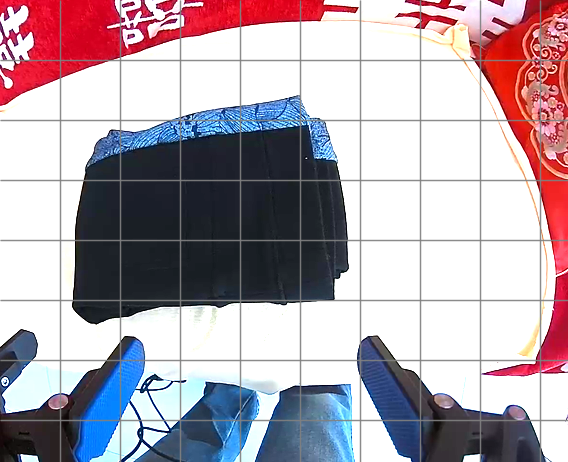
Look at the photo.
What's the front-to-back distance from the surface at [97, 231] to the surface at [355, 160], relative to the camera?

6.8 centimeters.

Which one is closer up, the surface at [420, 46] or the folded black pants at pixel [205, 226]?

The folded black pants at pixel [205, 226].

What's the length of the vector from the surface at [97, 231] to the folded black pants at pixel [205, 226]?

12.2 centimeters.

